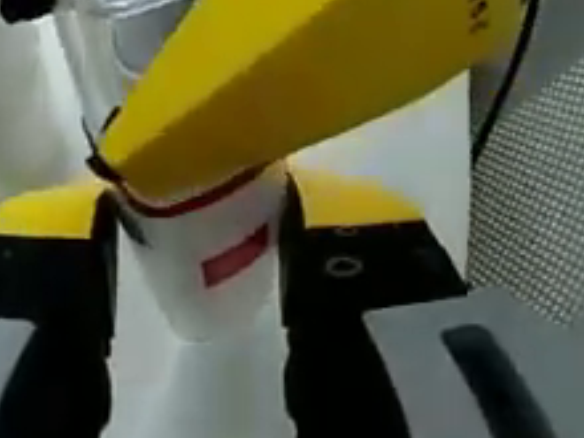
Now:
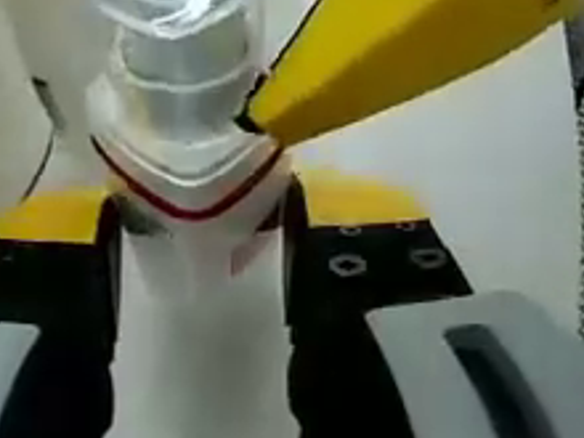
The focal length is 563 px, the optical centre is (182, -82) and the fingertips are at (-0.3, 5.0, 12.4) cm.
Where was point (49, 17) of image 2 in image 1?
out of view
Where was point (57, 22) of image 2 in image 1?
out of view
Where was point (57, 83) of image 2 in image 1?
out of view
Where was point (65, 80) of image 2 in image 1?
out of view
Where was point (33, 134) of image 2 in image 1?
out of view
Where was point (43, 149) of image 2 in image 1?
out of view
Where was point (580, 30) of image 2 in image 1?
[486, 76]
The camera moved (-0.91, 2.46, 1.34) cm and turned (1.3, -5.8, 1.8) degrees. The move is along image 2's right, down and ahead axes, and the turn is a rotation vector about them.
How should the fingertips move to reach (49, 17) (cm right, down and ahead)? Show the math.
Match in image 1: out of view, so can't triangulate
Depth: about 13.3 cm
Right of the camera: about -3.3 cm
Down from the camera: about 2.4 cm
Offset = (right, down, depth) - fingertips = (-3.3, 2.4, 13.3) - (-0.3, 5.0, 12.4) = (-3.0, -2.6, 0.9) cm
Between the fingers? no
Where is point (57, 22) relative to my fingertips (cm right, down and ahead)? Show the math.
Match in image 1: out of view, so can't triangulate
Depth: about 13.5 cm
Right of the camera = (x - centre x) * depth / focal length = (57 - 182) * 13.5 / 563 = -3.0 cm
Down from the camera = (y - centre y) * depth / focal length = (22 - (-82)) * 13.5 / 563 = 2.5 cm
Offset = (right, down, depth) - fingertips = (-3.0, 2.5, 13.5) - (-0.3, 5.0, 12.4) = (-2.7, -2.5, 1.1) cm
Between the fingers? no
